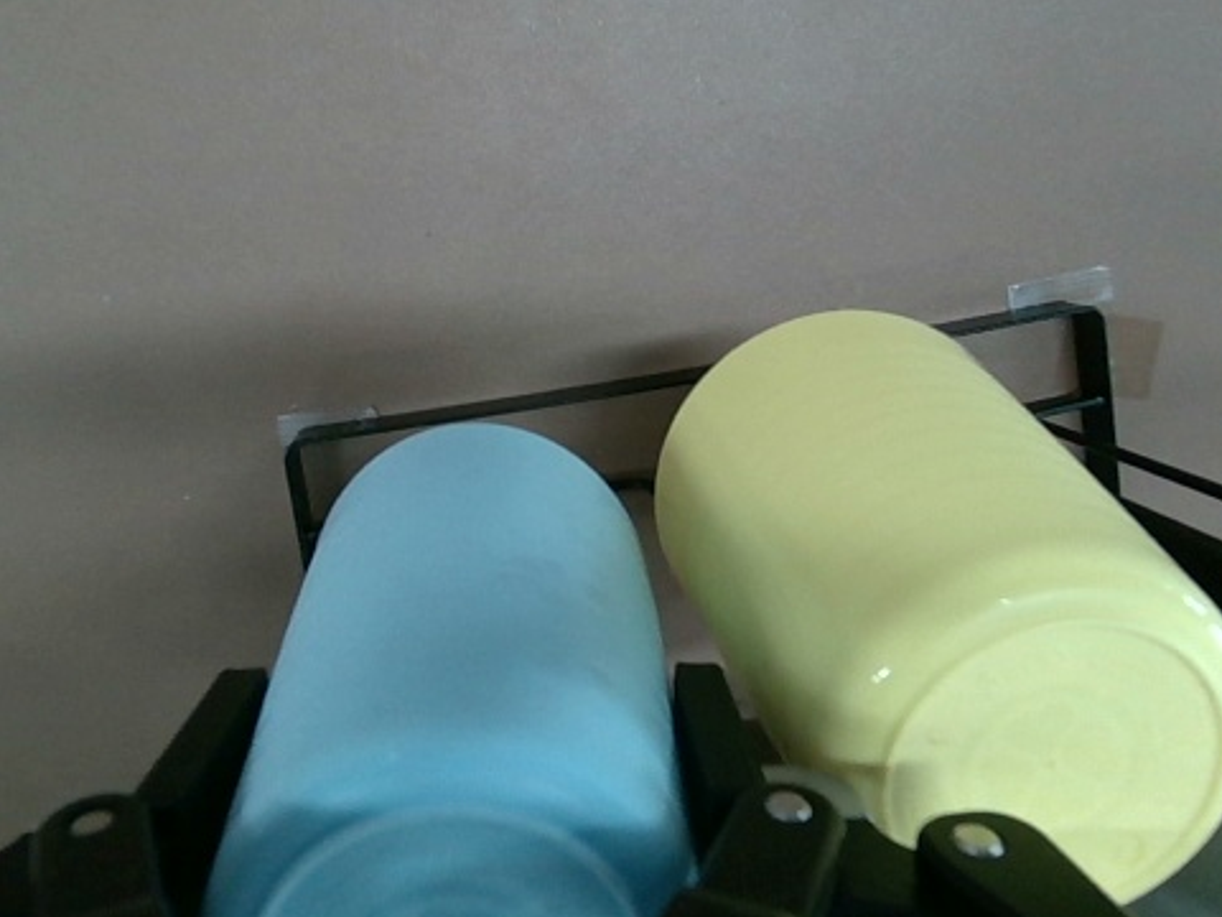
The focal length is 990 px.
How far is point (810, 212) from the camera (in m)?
0.278
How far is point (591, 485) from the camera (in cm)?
17.8
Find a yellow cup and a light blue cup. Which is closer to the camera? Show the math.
Yellow cup: at (953, 630), depth: about 12.5 cm
Light blue cup: at (462, 762), depth: about 10.3 cm
Compare the depths: 10.3 < 12.5
Answer: light blue cup
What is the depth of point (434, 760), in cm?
10.4
